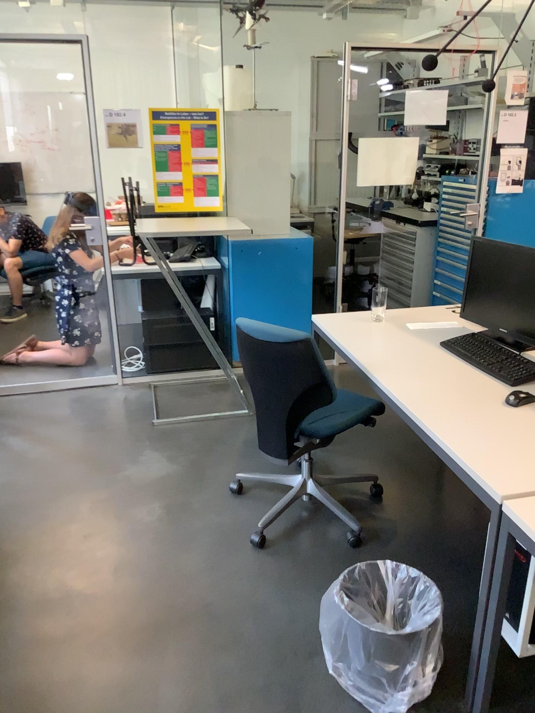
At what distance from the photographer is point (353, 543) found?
238 centimetres

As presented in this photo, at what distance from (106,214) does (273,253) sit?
1106 mm

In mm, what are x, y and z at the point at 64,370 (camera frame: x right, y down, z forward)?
(-1441, 155, 4234)

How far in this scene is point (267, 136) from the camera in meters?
3.76

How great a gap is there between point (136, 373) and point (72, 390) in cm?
43

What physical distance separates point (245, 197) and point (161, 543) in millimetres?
2317

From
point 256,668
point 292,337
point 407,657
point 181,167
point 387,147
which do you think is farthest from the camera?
point 387,147

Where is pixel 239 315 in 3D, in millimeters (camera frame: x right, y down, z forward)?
(-182, -232, 4055)

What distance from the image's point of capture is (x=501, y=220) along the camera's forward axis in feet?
13.5

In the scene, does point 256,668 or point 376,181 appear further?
point 376,181

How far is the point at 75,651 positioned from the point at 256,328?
3.96ft

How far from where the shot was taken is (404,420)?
1.88 meters

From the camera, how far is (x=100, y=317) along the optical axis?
406 centimetres

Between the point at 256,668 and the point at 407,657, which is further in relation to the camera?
the point at 256,668

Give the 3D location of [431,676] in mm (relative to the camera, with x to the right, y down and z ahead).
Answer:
(470, 933, 1688)

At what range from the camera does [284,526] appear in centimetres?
248

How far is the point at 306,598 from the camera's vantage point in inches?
83.3

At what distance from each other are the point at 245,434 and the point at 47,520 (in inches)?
44.8

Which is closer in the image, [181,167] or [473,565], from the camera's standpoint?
[473,565]

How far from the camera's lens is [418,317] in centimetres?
283

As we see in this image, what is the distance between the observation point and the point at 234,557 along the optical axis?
91.5 inches

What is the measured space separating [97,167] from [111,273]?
2.31 feet

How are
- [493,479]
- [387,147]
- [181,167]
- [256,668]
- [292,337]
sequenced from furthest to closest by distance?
1. [387,147]
2. [181,167]
3. [292,337]
4. [256,668]
5. [493,479]
